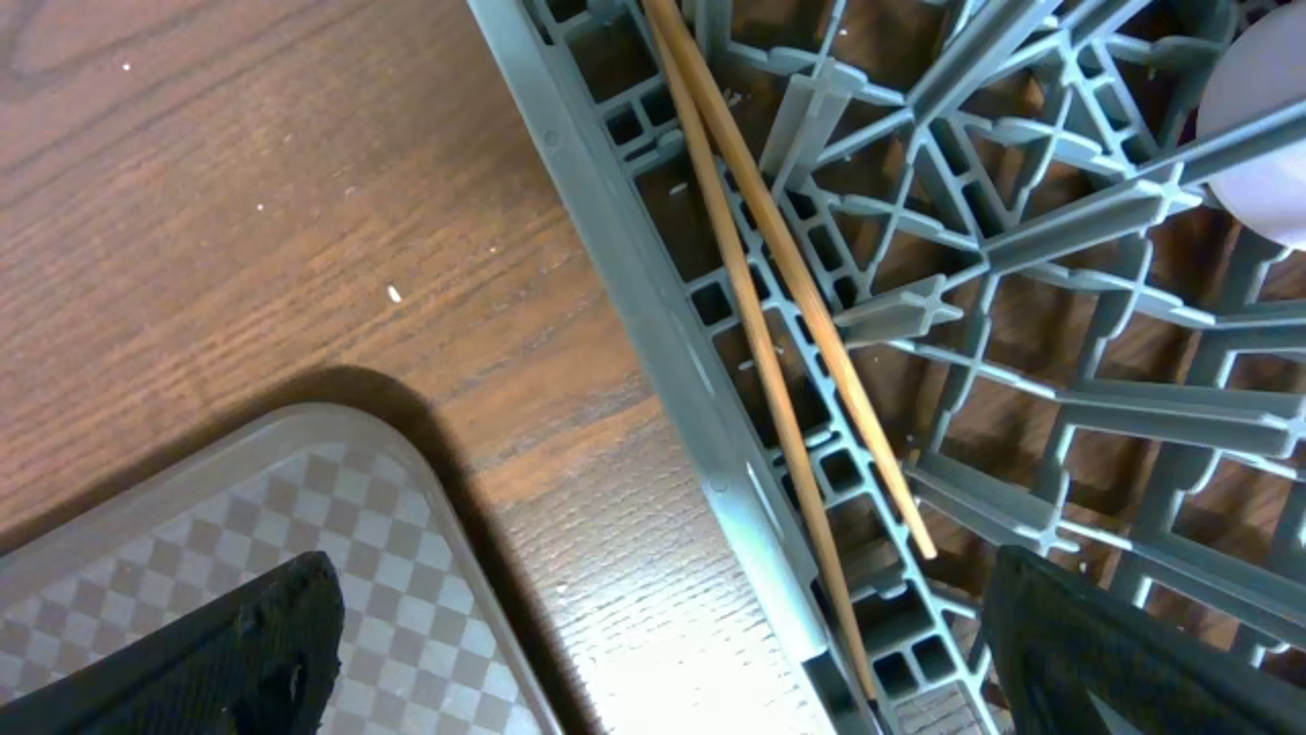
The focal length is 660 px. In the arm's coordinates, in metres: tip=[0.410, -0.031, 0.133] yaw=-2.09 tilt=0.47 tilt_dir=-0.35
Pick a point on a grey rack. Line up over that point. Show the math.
Grey rack: at (1117, 156)
Going straight down, the gripper lands at: (684, 476)
Error right in the image ≈ 0.135 m
Error up in the image ≈ 0.105 m
Image right, in the arm's axes = (cos(yaw), sin(yaw)) = (cos(-2.09), sin(-2.09)) = (-0.496, -0.868)
Image up, in the arm's axes = (-sin(yaw), cos(yaw)) = (0.868, -0.496)
Move = error right * image right + error up * image up = 0.135 * (-0.496, -0.868) + 0.105 * (0.868, -0.496) = (0.024, -0.169) m
Goal = tip + move = (0.410, -0.031) + (0.024, -0.169) = (0.434, -0.200) m
Length of the move = sqrt(0.024^2 + (-0.169)^2) = 0.171 m
Lined up before the move (within 0.02 m)? 0.171 >= 0.02, so no
